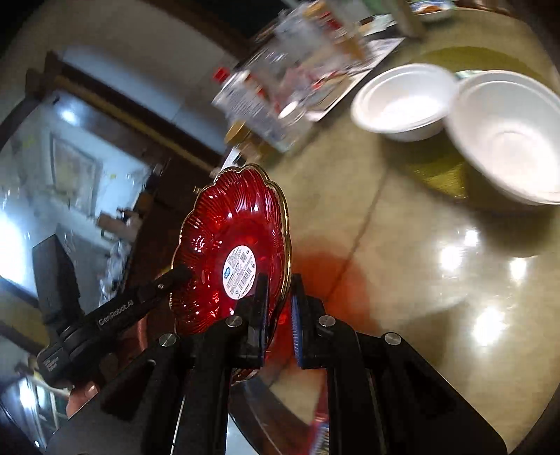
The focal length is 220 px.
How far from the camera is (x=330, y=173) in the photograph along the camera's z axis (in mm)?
304

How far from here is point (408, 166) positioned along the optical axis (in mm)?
194

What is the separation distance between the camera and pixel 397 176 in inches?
8.73

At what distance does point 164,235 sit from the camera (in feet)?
3.596

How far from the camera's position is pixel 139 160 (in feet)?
4.221

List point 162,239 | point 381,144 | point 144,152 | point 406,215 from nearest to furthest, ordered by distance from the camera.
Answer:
point 406,215 < point 381,144 < point 162,239 < point 144,152

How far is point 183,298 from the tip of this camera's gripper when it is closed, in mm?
107

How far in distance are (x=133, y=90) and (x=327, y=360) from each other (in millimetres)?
2011

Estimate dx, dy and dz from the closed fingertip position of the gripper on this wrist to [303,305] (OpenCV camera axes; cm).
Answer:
(1.0, -0.3, -4.0)

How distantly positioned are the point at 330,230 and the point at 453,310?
17.4 cm

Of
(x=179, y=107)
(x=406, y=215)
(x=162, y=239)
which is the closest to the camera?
(x=406, y=215)

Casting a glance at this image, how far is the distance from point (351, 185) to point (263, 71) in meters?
0.282

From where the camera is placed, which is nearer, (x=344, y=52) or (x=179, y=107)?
(x=344, y=52)

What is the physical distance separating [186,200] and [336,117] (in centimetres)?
117.7

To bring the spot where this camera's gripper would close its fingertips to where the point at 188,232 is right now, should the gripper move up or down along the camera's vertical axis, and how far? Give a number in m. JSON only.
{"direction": "up", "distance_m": 0.033}

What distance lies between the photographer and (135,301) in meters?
0.121

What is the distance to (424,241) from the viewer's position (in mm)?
175

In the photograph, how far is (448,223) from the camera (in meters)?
0.161

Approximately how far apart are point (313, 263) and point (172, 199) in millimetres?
1197

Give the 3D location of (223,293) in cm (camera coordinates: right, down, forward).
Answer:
(-4.6, 5.5, 17.5)

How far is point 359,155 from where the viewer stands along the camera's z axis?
0.908 ft

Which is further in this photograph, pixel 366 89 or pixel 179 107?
pixel 179 107

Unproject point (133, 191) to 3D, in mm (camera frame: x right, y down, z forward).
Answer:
(-904, -237, 1128)

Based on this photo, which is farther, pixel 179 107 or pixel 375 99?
pixel 179 107

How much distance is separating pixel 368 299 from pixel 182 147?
169.2 centimetres

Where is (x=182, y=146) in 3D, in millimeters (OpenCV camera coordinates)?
(-736, -640, 1486)

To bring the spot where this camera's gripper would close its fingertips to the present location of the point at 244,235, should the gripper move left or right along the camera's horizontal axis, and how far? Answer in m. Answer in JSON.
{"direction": "left", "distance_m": 0.027}
